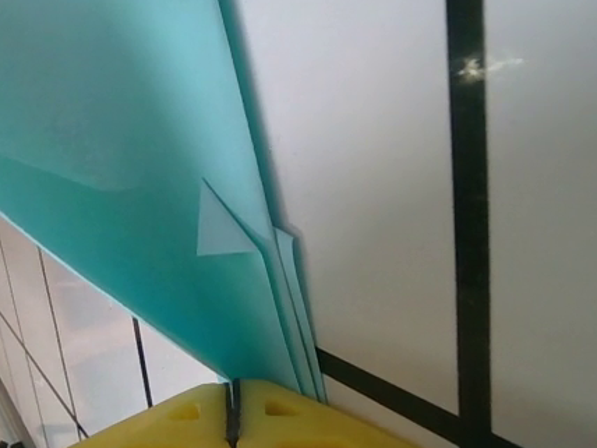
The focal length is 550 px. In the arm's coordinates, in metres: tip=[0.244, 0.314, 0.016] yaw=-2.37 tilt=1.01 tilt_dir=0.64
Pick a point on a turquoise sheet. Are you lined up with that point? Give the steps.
Turquoise sheet: pixel (29, 11)
Spot straight below the gripper: (269, 397)
Gap right in the image ≈ -0.060 m
Gap up in the image ≈ 0.065 m
Image right, in the arm's axes = (cos(yaw), sin(yaw)) = (cos(-2.37), sin(-2.37)) = (-0.717, -0.697)
Image up, in the arm's axes = (-sin(yaw), cos(yaw)) = (0.697, -0.717)
Move = gap right × image right + gap up × image up = -0.060 × (-0.717, -0.697) + 0.065 × (0.697, -0.717) = (0.088, -0.005) m
New position = tip + move = (0.244, 0.314) + (0.088, -0.005) = (0.332, 0.309) m
Distance to move = √(0.088² + (-0.005)²) = 0.088 m
Lined up (within 0.02 m)? 0.088 ≥ 0.02, so no
